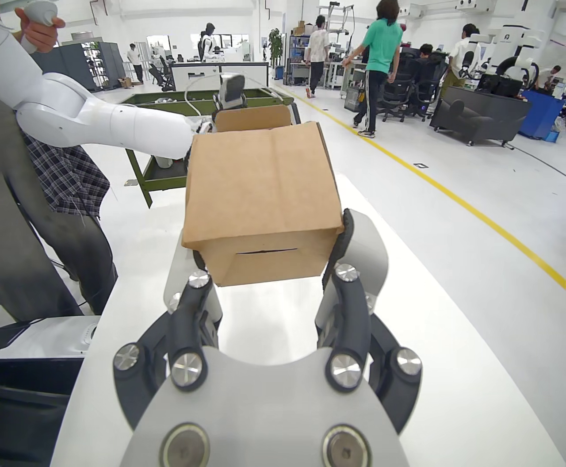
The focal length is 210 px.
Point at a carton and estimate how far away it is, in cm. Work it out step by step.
Pixel: (260, 186)
Edges: (185, 214), (338, 196)
Apparent size = sqrt((338 - 185)^2 + (214 - 196)^2) = 154 px
Physical size ≈ 7.1 cm
Distance = focal length * physical size / apparent size = 210 * 7.1 / 154 = 9.7 cm
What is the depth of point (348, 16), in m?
5.380
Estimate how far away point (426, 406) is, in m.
0.240
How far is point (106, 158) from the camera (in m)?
2.595
